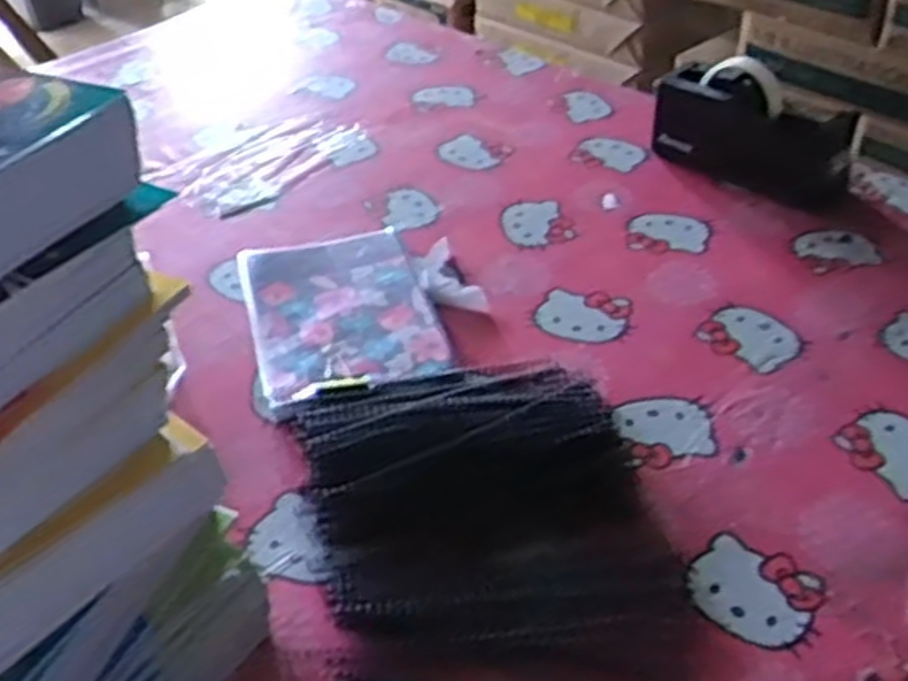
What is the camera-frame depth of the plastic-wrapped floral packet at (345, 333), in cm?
87.4
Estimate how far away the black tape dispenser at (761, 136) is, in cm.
105.8
